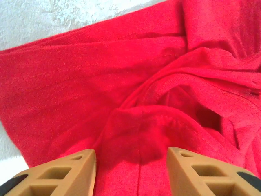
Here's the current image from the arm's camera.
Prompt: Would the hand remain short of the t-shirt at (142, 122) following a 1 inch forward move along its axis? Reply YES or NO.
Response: NO

